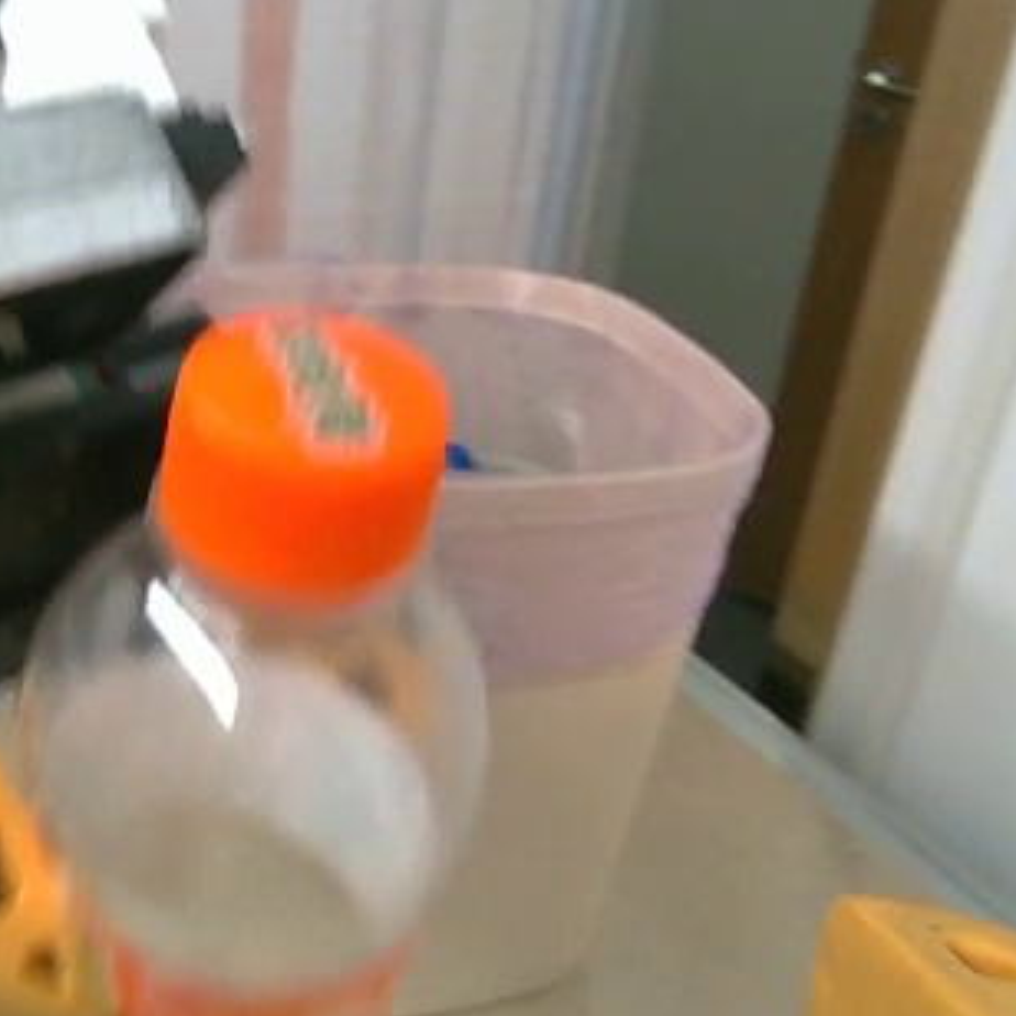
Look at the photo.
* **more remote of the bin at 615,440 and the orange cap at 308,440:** The bin
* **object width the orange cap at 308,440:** 1.1 inches
